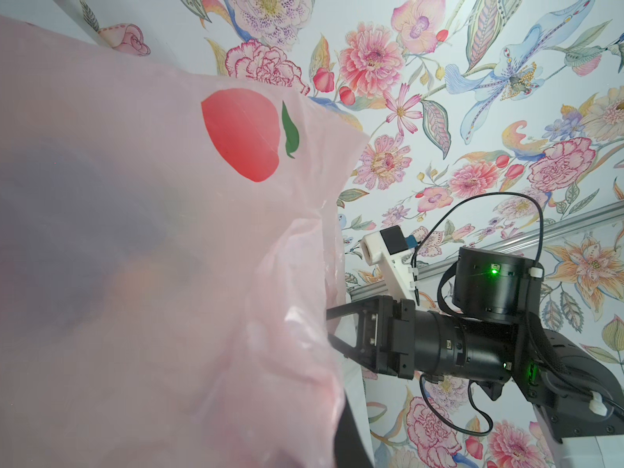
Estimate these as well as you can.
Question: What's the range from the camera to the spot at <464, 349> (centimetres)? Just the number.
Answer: 24.8

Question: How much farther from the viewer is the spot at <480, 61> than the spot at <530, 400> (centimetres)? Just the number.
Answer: 23.8

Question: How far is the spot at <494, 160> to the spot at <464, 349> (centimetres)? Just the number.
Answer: 55.4

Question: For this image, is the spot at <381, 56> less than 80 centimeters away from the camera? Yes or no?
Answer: Yes

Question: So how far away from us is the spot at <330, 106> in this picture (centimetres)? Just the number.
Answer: 51.5

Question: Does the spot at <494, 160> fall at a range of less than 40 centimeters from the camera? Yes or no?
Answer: No

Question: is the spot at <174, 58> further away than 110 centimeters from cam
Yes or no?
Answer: No

